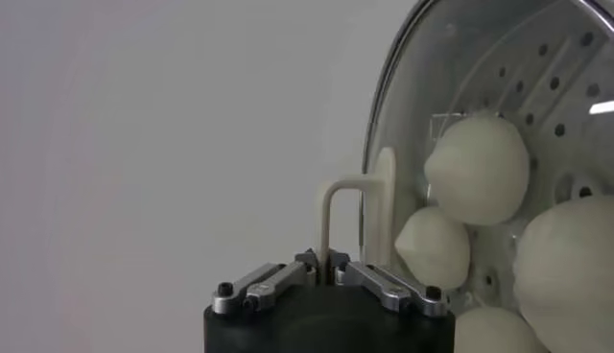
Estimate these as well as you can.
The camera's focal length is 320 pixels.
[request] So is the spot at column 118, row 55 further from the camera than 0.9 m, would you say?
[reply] No.
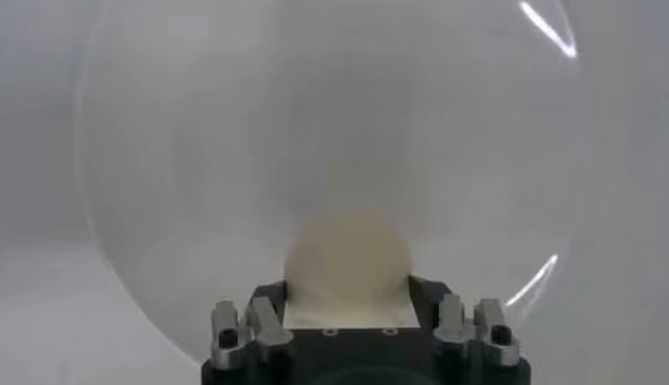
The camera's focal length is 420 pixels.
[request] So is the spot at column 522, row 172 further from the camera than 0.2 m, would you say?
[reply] Yes.
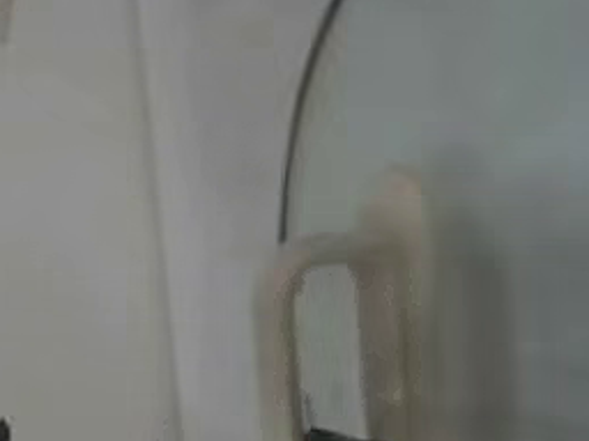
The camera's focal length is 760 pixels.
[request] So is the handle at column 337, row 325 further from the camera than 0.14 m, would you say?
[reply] Yes.
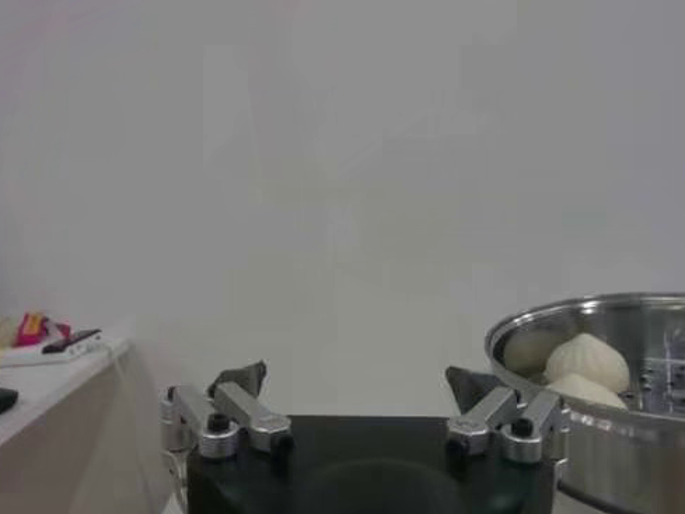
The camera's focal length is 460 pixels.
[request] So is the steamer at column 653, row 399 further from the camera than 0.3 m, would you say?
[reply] Yes.
